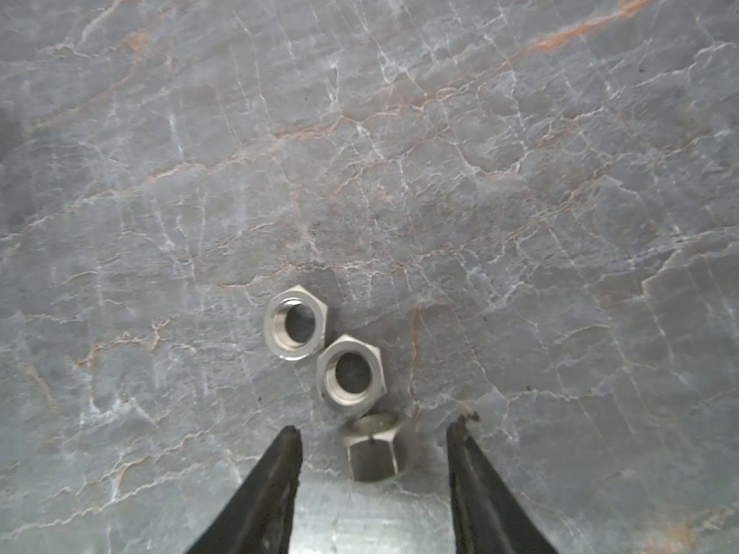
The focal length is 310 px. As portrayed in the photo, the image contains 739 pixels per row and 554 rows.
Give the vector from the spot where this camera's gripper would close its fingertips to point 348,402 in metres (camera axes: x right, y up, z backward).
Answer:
(-0.007, 0.007, -0.015)

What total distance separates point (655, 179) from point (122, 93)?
0.795 ft

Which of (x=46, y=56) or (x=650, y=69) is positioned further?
(x=46, y=56)

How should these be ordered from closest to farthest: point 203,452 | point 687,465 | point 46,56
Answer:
point 687,465 → point 203,452 → point 46,56

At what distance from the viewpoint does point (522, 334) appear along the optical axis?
0.115 meters

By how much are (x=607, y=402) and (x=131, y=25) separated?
0.272 m

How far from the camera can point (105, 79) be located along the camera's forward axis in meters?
0.161

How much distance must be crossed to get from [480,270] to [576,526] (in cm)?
8.4

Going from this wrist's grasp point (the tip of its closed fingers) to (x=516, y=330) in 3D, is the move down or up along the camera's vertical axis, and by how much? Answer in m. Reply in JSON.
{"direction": "up", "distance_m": 0.030}

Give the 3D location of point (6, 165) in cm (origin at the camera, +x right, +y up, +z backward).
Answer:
(-19.4, 5.6, -16.3)

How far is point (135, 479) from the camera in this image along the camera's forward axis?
13.0 centimetres

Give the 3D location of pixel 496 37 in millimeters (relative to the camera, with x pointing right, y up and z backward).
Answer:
(53, 94, -130)

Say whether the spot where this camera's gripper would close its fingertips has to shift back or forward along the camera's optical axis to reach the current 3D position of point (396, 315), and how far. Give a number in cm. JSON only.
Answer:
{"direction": "forward", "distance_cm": 2.6}

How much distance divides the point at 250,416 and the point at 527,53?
178mm

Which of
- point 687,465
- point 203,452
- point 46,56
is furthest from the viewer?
point 46,56

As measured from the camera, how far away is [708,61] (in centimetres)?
11.6

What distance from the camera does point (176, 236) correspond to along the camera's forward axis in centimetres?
14.2

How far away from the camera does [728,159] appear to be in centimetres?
11.1

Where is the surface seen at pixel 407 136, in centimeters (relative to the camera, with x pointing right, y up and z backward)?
(1.6, 5.5, -13.0)

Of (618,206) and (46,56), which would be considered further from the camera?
(46,56)

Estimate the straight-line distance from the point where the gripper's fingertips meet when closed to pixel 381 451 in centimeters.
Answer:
0.9

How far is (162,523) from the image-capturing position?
0.126 m

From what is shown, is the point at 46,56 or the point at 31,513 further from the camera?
the point at 46,56

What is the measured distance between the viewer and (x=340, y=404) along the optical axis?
4.33 inches

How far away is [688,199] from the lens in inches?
4.38

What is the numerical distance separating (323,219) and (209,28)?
11.5 cm

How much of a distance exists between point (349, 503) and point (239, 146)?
5.76 inches
